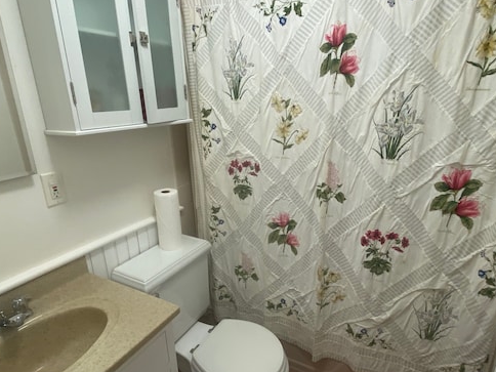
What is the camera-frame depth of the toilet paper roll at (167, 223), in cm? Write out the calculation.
Edge pixels: (164, 188), (172, 250)
Actual size parallel to the image plane ≈ 28.3 cm
Size in the image = √((172 − 164)² + (250 − 188)²) = 63 px
Focal length ≈ 310 px
Distance from the camera = focal length × actual size / size in the image = 310 × 28.3 / 63 = 139.3 cm
